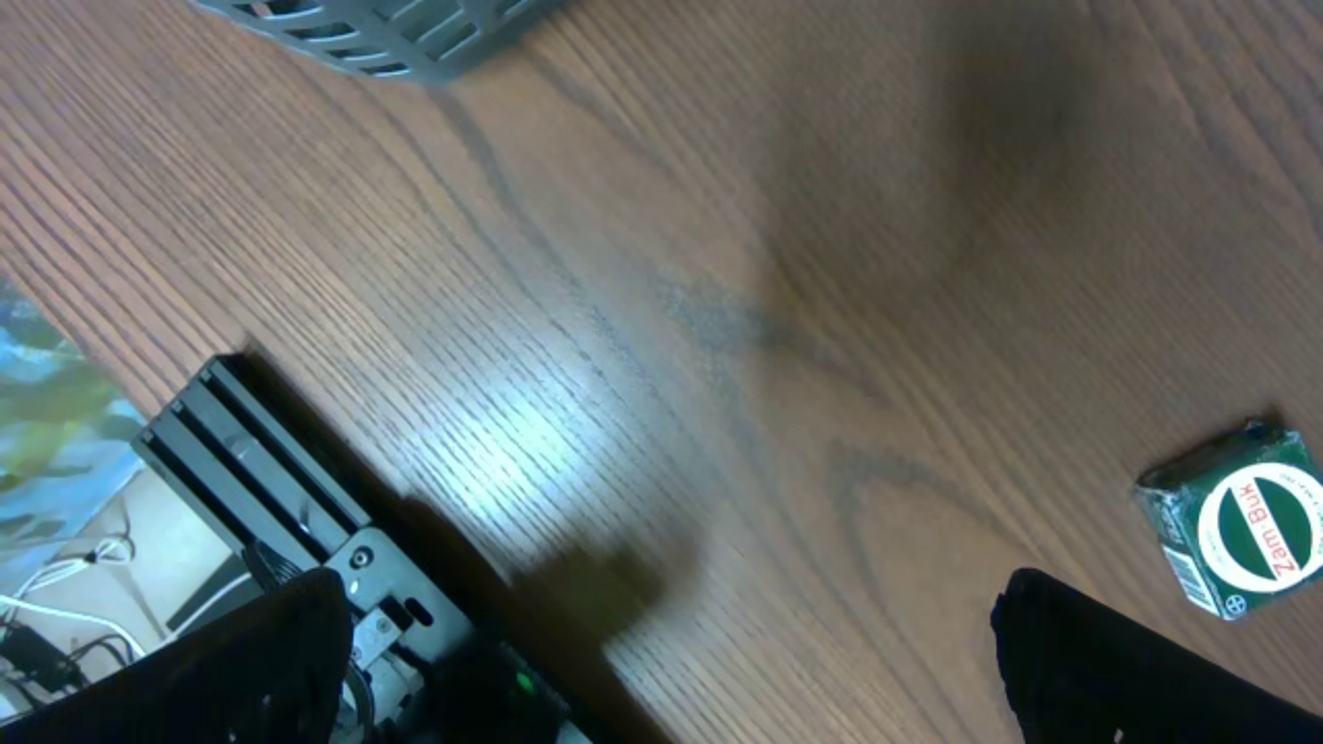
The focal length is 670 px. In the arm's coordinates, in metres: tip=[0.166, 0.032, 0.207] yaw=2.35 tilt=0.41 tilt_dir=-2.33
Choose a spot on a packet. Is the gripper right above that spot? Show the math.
Packet: pixel (1241, 523)
Where the gripper would land: (671, 420)
Offset right in the image: about 0.245 m
Offset up in the image: about -0.038 m
Image right, in the arm's axes = (cos(yaw), sin(yaw)) = (cos(2.35), sin(2.35)) = (-0.703, 0.711)
Image up, in the arm's axes = (-sin(yaw), cos(yaw)) = (-0.711, -0.703)
Move = offset right * image right + offset up * image up = 0.245 * (-0.703, 0.711) + (-0.038) * (-0.711, -0.703) = (-0.145, 0.201) m
Goal = tip + move = (0.166, 0.032) + (-0.145, 0.201) = (0.021, 0.233) m
Length of the move = sqrt((-0.145)^2 + 0.201^2) = 0.248 m
Lined up (within 0.02 m)? 0.248 >= 0.02, so no
